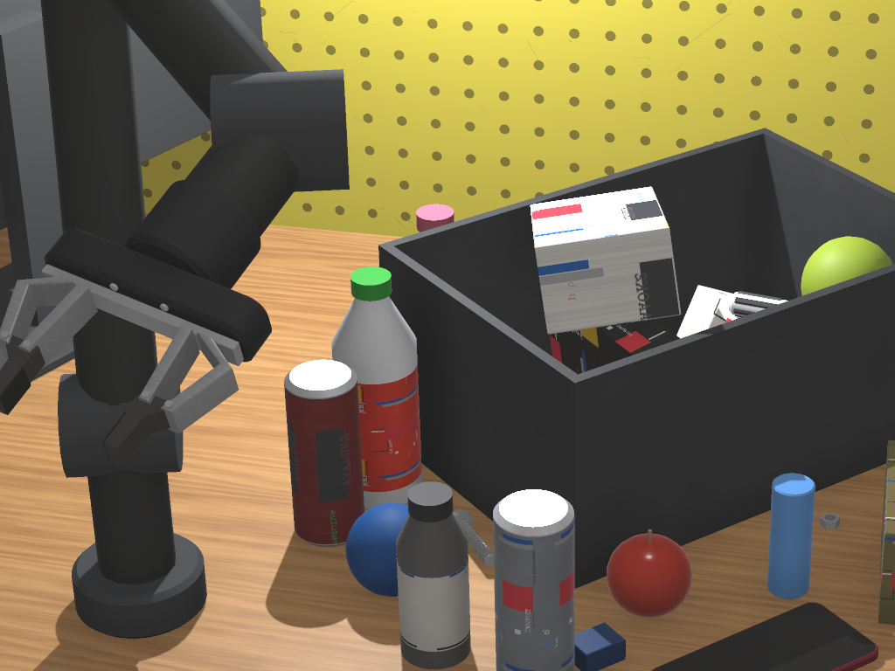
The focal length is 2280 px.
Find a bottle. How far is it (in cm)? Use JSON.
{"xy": [383, 387], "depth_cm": 168.5}
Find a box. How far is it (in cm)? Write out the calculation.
Position in the image: (604, 260)
Edges: (537, 269), (671, 249)
Apparent size = sqrt((671 - 537)^2 + (269 - 249)^2) = 135 px
Physical size ≈ 9.6 cm
Distance = focal length * physical size / apparent size = 2280 * 9.6 / 135 = 162.1 cm
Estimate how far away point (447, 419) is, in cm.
173.3
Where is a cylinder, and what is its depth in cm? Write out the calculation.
Position in the image: (791, 536)
Edges: (787, 599), (794, 474)
Apparent size = sqrt((794 - 787)^2 + (599 - 474)^2) = 125 px
Physical size ≈ 9.2 cm
Distance = focal length * physical size / apparent size = 2280 * 9.2 / 125 = 167.8 cm
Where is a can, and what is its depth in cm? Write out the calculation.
Position in the image: (534, 582)
Edges: (494, 580), (573, 580)
Apparent size = 573 - 494 = 79 px
Physical size ≈ 5.2 cm
Distance = focal length * physical size / apparent size = 2280 * 5.2 / 79 = 150.1 cm
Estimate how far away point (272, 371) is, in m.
1.926
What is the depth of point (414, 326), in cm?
173.5
